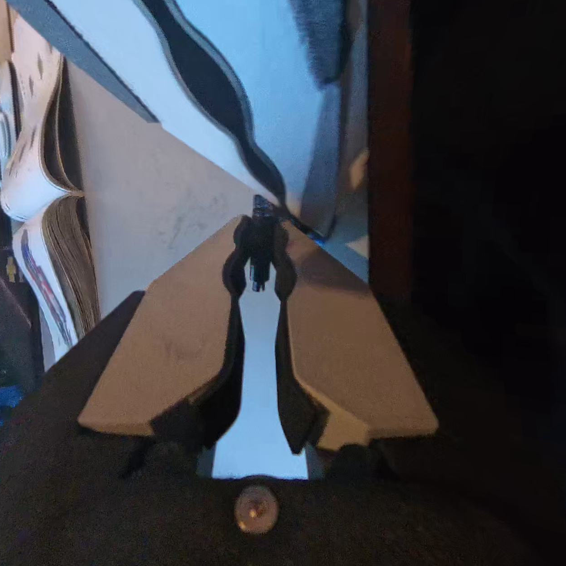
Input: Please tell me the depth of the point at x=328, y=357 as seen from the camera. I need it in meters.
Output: Looks like 0.079 m.
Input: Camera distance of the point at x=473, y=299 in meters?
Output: About 0.207 m from the camera.
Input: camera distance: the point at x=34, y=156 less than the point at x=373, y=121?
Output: No.
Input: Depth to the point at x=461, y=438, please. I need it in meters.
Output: Somewhere near 0.067 m.
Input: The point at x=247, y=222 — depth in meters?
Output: Around 0.125 m.
